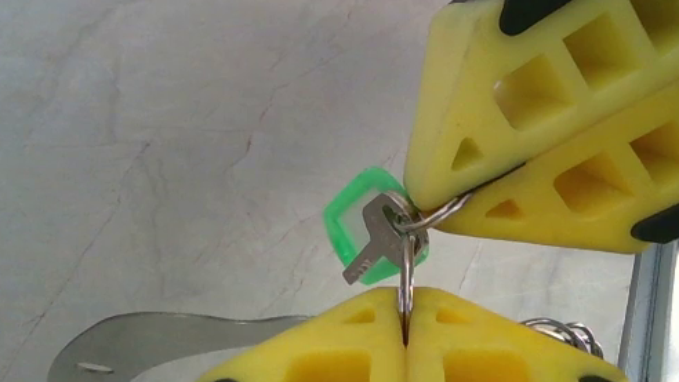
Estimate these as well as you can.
Prompt: Distance and direction, both horizontal and vertical, from the gripper's aim to the green key near column 360, row 219?
Response: 0.009 m to the left and 0.007 m up to line up with the green key near column 360, row 219.

Prompt: Could you estimate how far the green key near column 360, row 219 is from the camera?
Response: Close to 0.106 m.

